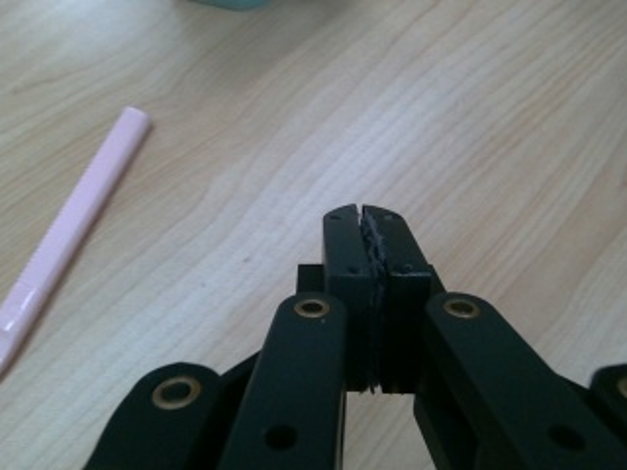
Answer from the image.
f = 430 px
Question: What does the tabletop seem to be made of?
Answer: Wood or wood-look laminate

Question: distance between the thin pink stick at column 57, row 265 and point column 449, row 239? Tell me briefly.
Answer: Somewhere around 16.1 centimetres.

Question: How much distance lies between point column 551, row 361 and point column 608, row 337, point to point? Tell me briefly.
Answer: roughly 2.7 centimetres

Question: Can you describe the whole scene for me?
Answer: A black two-fingered gripper with its jaws closed reaches in over a light surface with a visible grain. A slender pale pink object lies at an angle on the left. Part of a teal item shows at the top edge, and the rest of the surface is clear.

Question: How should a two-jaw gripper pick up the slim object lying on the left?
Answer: Pinch it across its narrow width

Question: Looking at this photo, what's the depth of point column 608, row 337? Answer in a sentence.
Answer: Its depth is about 17.2 centimetres.

